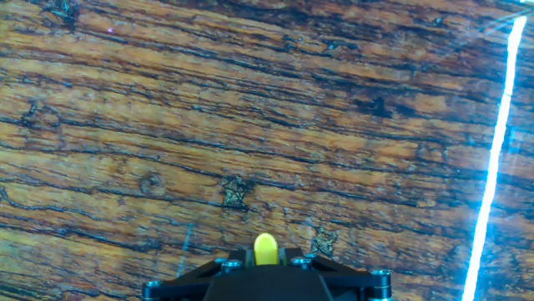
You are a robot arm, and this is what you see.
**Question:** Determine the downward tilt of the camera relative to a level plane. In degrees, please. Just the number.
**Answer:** 87

